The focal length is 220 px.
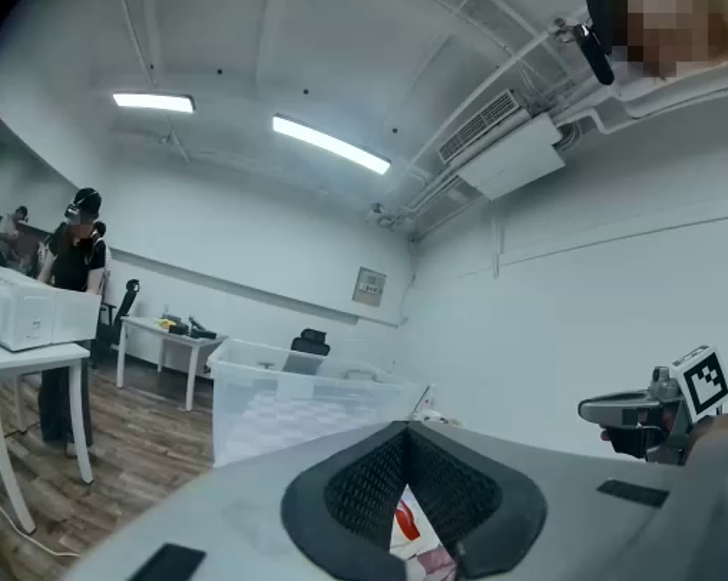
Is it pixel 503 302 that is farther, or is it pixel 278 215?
pixel 278 215

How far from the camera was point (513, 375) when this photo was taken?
1.412 metres

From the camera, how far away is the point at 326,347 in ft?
8.622

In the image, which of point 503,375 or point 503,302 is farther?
point 503,302

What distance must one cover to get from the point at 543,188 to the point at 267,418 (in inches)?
105.29

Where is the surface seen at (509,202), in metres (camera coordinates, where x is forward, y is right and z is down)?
(2.042, 1.576, -1.043)

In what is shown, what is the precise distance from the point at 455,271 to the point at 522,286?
104.2 cm

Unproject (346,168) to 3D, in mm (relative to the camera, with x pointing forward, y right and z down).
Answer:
(2892, -284, -1699)

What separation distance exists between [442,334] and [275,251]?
255.8 centimetres

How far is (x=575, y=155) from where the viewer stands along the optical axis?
51.69 inches

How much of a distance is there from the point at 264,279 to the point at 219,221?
1100 millimetres

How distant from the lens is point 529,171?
4.905ft

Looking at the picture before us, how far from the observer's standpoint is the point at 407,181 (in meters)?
2.761

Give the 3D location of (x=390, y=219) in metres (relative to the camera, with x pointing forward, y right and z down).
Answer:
(3.462, 0.406, -1.156)

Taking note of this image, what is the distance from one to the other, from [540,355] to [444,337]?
120.2 centimetres

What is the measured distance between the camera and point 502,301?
177.9cm

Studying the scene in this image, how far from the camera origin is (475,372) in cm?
180.8

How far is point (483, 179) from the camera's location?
6.014 feet

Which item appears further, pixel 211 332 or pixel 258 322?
pixel 258 322

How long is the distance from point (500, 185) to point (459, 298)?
4.308 feet

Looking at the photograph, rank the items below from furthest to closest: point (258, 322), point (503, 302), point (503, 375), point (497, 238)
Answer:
point (258, 322) → point (497, 238) → point (503, 302) → point (503, 375)

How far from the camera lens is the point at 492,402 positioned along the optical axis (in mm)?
1508

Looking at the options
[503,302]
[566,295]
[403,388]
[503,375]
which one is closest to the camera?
[403,388]
